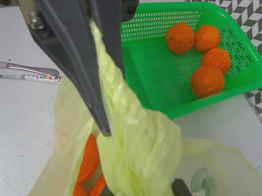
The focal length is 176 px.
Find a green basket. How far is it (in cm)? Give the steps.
Pixel: (250, 47)
Endpoints: (171, 2), (208, 105)
Span in the image = √((208 − 171)² + (105 − 2)²) = 109 px
Actual span ≈ 27.4 cm
Depth = focal length × actual span ÷ span in the image = 176 × 27.4 ÷ 109 = 44.2 cm
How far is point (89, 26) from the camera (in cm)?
7.2
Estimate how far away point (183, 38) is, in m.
0.476
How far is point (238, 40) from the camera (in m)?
0.482
